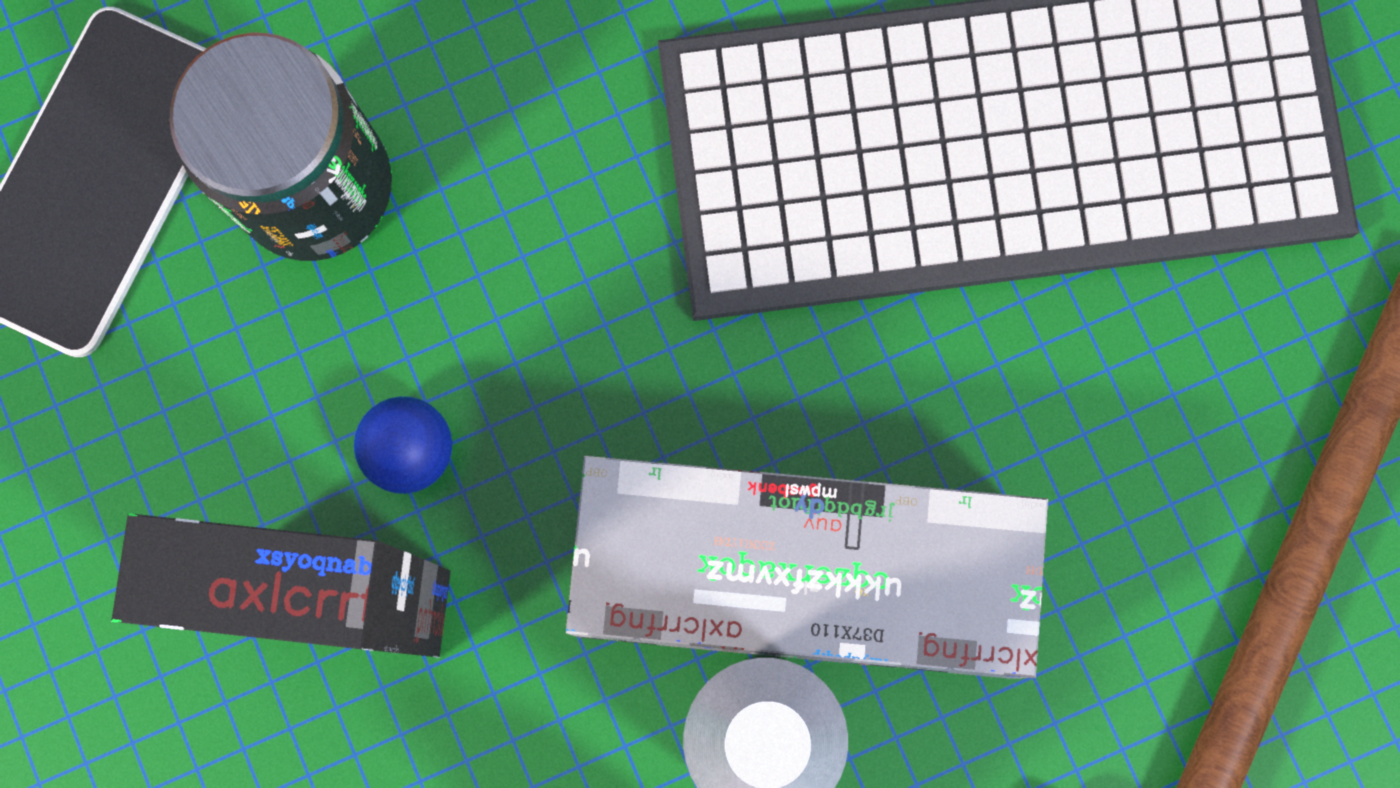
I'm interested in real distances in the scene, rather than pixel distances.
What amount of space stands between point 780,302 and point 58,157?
13.29 inches

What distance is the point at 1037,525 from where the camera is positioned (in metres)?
0.79

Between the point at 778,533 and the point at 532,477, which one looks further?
the point at 532,477

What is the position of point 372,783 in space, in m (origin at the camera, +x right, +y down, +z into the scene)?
(-0.144, 0.171, 0.854)

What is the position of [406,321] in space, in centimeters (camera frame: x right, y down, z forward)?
(-13.4, -3.3, 88.5)

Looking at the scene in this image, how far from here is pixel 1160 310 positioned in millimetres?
879

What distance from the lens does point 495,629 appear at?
2.831ft

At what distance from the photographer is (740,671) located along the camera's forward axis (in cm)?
73.0

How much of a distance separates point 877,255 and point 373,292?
23.0 centimetres

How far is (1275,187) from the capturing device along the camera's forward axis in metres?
0.87

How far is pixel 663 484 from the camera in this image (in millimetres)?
797

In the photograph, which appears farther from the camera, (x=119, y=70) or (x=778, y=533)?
(x=119, y=70)

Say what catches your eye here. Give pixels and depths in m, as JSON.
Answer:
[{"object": "jar", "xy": [280, 146], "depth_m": 0.779}, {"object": "phone", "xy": [92, 183], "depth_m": 0.889}]

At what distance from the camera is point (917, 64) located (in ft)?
2.90

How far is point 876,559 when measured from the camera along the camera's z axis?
79.0 centimetres

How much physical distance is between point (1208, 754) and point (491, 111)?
1.406 feet

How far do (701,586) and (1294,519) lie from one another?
26.6 cm

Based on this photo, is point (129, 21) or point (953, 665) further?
point (129, 21)
